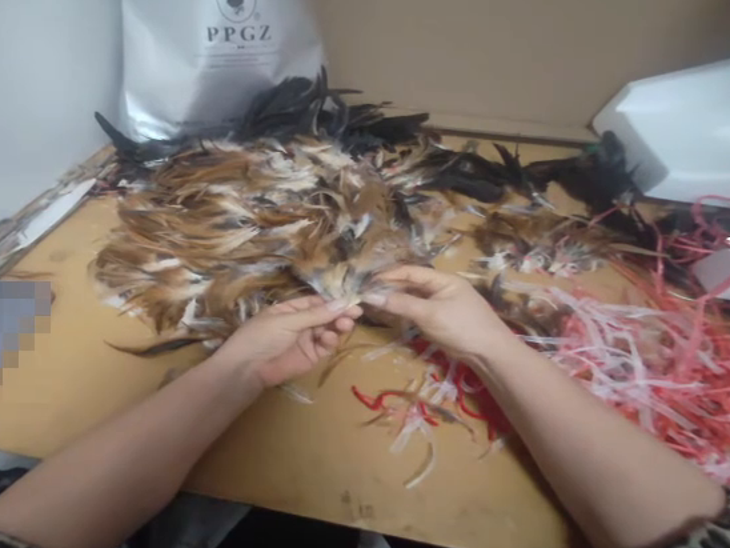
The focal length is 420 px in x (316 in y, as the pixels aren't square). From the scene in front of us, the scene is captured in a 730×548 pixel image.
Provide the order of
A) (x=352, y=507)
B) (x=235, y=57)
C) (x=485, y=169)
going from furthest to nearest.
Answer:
(x=485, y=169) → (x=235, y=57) → (x=352, y=507)

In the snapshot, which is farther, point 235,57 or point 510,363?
point 235,57

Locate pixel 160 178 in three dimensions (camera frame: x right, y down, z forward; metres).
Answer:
(-0.241, -0.152, 0.462)

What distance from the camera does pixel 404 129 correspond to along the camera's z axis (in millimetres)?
722

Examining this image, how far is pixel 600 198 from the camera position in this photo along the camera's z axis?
683mm

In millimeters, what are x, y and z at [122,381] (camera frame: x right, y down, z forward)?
(-213, 127, 333)

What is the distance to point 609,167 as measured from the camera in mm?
718

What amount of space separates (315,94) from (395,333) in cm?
43.1

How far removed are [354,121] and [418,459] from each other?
0.575 m

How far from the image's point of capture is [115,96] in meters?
0.539

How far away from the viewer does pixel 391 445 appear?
0.343m

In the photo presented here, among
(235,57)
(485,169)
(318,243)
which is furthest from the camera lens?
(485,169)

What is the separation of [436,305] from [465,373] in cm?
10.9

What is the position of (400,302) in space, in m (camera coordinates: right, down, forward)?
(0.024, 0.029, 0.334)

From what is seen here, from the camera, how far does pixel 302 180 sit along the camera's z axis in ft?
1.373

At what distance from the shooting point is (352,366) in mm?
392

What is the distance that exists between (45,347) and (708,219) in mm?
806

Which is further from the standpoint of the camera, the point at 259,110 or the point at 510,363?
the point at 259,110

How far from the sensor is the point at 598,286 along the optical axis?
541 mm

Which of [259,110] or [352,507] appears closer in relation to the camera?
[352,507]

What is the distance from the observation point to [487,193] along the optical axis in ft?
2.087

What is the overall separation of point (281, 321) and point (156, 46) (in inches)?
19.39

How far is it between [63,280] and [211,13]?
0.427 m
